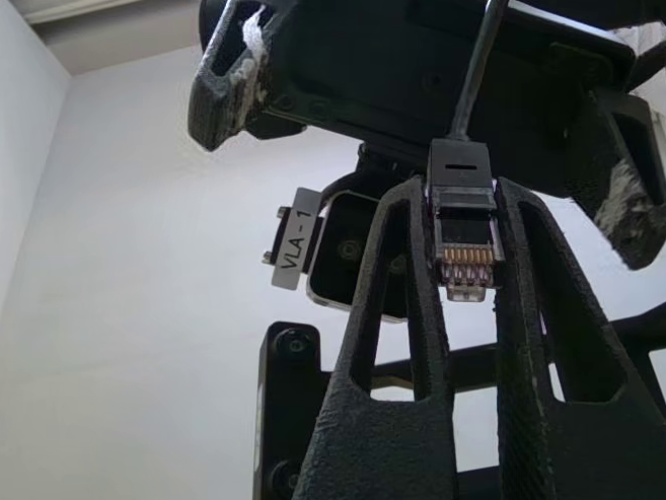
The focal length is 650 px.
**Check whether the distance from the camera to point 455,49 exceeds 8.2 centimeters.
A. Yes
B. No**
A

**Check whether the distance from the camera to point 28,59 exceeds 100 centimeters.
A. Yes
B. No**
A

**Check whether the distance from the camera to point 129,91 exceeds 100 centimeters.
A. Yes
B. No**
A

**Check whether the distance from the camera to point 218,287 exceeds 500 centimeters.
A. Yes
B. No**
B

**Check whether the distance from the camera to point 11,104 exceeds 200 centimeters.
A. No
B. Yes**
B

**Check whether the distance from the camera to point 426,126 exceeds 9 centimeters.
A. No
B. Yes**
B

